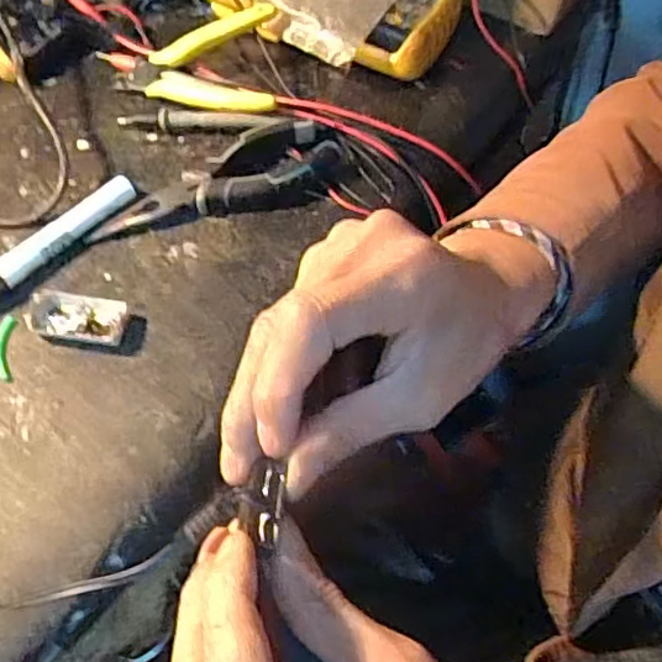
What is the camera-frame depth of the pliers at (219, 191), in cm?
43.8
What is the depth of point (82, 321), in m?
0.371
